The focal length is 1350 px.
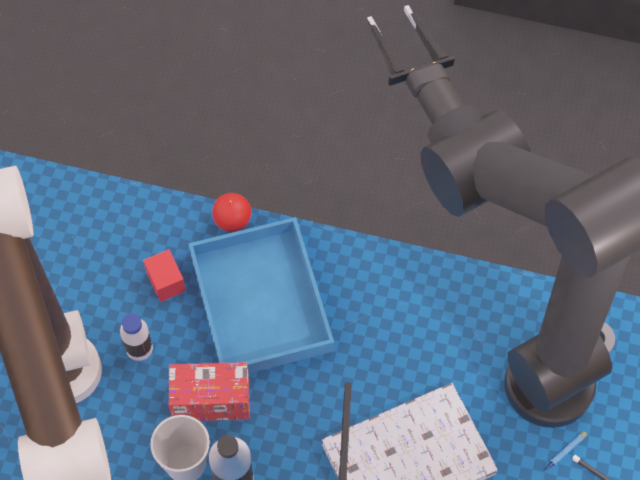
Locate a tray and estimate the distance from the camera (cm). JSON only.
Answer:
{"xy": [261, 296], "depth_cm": 218.0}

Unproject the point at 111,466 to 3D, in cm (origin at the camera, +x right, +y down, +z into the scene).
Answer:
(-31.9, 34.6, 205.7)

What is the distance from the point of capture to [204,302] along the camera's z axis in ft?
7.007

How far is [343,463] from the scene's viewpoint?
1547 millimetres

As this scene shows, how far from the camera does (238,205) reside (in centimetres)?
219.2

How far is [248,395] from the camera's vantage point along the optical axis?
207.9cm

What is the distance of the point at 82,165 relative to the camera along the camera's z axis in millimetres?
3211

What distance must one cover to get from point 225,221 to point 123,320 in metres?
0.255

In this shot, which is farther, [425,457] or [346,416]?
[425,457]

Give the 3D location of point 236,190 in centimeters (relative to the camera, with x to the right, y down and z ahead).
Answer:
(-19.8, -11.7, 318.3)

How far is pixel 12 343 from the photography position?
1.549m

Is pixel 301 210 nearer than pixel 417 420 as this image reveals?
No

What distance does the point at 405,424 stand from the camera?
6.763ft

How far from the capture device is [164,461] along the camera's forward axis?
2.030 meters

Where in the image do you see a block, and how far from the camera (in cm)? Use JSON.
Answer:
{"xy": [164, 275], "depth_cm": 214.7}

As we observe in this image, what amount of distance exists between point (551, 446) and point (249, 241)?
23.15 inches

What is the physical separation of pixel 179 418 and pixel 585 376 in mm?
603

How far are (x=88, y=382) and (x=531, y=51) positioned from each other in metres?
1.704

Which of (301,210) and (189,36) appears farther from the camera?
(189,36)
